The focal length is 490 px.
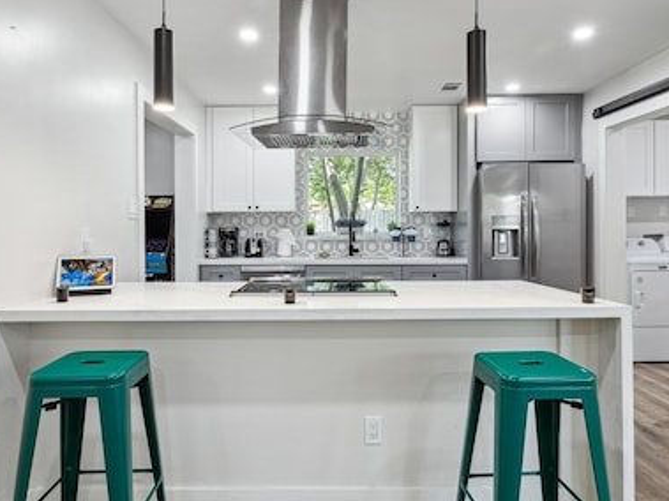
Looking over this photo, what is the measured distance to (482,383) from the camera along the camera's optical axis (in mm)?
1771

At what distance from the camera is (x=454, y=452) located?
203cm

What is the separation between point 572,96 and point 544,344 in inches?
131

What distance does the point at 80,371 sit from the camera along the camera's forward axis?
1.51 meters

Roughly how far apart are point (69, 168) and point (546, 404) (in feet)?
7.44

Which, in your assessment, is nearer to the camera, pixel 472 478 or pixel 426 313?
pixel 426 313

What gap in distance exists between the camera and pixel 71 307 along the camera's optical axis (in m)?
1.74

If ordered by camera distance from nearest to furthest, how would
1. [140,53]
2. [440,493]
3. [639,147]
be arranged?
[440,493]
[140,53]
[639,147]

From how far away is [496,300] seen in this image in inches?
74.9

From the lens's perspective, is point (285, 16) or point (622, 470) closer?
point (622, 470)

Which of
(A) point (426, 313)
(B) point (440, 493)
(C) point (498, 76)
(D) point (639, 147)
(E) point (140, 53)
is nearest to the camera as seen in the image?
(A) point (426, 313)

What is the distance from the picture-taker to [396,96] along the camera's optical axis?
4456mm

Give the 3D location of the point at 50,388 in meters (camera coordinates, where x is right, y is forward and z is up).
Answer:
(-0.86, 1.47, -0.42)

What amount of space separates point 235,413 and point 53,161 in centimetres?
136

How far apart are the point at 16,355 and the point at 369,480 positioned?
1492mm

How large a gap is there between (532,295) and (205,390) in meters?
1.40

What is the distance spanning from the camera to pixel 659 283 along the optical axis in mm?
4379

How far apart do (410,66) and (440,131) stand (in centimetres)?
122

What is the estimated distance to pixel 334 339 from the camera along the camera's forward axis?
78.5 inches

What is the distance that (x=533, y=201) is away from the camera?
4.26 metres

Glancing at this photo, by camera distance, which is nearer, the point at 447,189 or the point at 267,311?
the point at 267,311

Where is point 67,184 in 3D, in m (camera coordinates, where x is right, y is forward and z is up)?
(-1.25, 2.23, 0.31)

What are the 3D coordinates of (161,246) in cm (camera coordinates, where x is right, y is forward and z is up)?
(-164, 456, 5)
